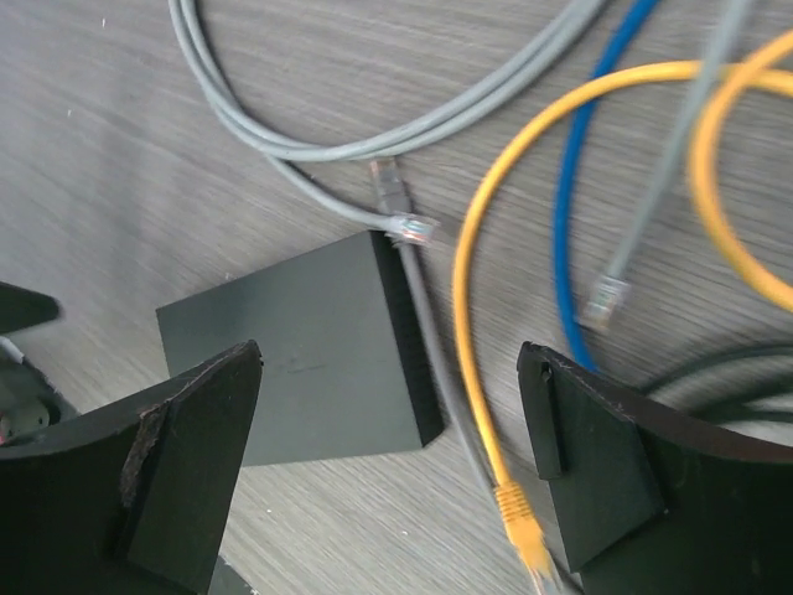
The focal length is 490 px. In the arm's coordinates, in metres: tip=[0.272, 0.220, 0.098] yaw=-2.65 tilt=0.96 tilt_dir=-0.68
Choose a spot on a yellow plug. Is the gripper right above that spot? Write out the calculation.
Yellow plug: at (522, 526)
Spot straight below the gripper: (477, 334)
Offset right in the picture ≈ 0.027 m
Offset up in the picture ≈ -0.073 m
Picture right, in the arm's axes = (cos(yaw), sin(yaw)) = (cos(-2.65), sin(-2.65)) = (-0.882, -0.472)
Picture up, in the arm's axes = (-sin(yaw), cos(yaw)) = (0.472, -0.882)
Move = offset right × picture right + offset up × picture up = 0.027 × (-0.882, -0.472) + (-0.073) × (0.472, -0.882) = (-0.058, 0.052) m
Goal = tip + move = (0.272, 0.220) + (-0.058, 0.052) = (0.214, 0.272) m
Length of the move = √((-0.058)² + 0.052²) = 0.078 m
Lined up (within 0.02 m)? 0.078 ≥ 0.02, so no
